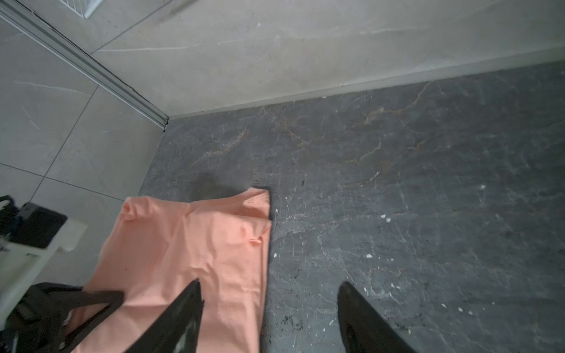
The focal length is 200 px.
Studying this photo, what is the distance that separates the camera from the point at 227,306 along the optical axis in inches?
12.01

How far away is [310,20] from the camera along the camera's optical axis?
30.0cm

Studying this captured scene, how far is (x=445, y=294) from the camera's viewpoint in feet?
0.705

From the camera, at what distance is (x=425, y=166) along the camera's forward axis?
267mm

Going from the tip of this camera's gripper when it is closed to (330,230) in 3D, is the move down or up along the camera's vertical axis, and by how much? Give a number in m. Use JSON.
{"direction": "down", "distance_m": 0.024}

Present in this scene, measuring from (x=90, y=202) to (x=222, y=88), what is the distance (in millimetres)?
474

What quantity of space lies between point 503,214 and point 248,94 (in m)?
0.472

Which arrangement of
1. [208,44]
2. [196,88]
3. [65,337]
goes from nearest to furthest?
[65,337]
[208,44]
[196,88]

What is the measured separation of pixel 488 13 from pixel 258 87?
36.7cm

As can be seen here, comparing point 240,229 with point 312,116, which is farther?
point 312,116

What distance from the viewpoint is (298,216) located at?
0.324m

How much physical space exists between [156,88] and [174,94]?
0.156 ft

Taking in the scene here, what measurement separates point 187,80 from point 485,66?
55.9 cm

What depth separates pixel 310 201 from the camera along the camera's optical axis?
0.323 meters

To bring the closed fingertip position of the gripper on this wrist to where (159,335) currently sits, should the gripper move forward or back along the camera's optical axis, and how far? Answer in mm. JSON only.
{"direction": "back", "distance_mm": 32}

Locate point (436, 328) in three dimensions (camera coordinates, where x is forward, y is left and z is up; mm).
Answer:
(209, -176, -150)

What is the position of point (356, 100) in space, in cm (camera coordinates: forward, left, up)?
(34.9, -15.1, 12.6)

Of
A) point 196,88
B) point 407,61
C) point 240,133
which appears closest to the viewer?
point 407,61

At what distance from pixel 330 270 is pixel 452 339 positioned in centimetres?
13.0

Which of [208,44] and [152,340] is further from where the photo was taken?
[208,44]

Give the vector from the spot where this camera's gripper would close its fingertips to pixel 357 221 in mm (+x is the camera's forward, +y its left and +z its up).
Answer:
(187, -124, -9)

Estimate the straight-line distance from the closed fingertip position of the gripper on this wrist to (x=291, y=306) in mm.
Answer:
224

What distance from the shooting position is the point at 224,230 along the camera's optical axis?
33.5cm

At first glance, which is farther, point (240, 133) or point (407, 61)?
point (240, 133)

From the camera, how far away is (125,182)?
62.3cm

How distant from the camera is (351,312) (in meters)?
0.078

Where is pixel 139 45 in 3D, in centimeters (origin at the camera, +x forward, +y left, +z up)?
(43.3, 28.8, 27.0)
